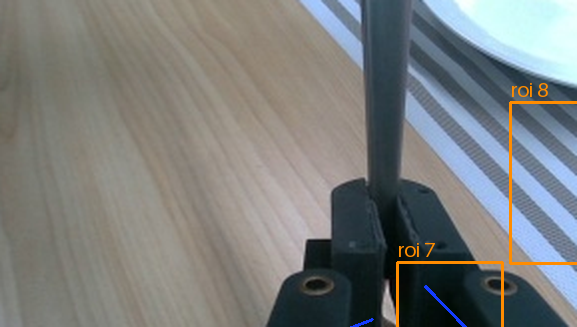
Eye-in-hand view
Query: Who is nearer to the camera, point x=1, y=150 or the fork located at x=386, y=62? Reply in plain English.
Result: Pretty sure it's the fork located at x=386, y=62.
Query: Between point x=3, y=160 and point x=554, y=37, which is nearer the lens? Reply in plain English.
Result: Point x=3, y=160, by the look of it.
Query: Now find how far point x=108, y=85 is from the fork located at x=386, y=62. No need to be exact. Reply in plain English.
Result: They're about 236 millimeters apart.
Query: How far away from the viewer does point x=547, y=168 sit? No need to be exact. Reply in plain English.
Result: About 221 millimeters from the camera.
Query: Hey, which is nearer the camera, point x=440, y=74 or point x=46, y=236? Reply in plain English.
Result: That would be point x=46, y=236.
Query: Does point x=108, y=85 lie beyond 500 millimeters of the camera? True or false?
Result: False
